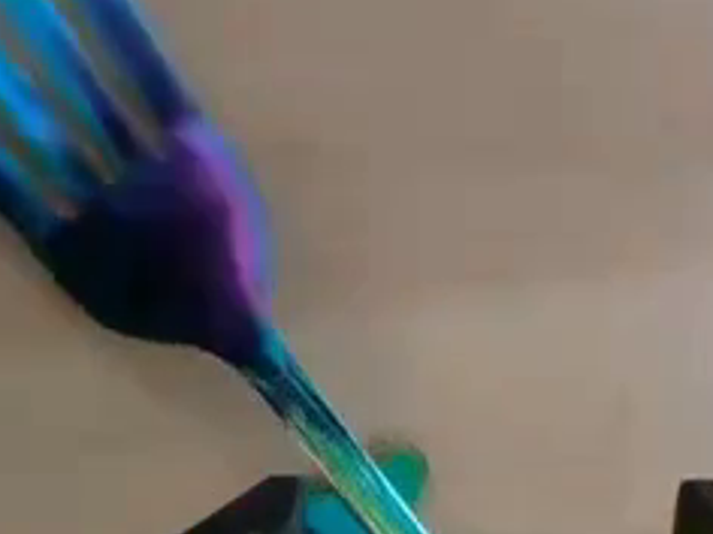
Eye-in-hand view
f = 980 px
Prompt: From this vantage point, how far off is the iridescent fork at (128, 191)? Use mm.
Response: Approx. 109mm.

Prompt: For this image, is point (503, 85) less than 50mm away from the camera? Yes or no?
Response: No.

Prompt: Estimate the distance that separates the iridescent fork at (128, 191) and point (300, 95). Use mm.
Response: Approx. 22mm.

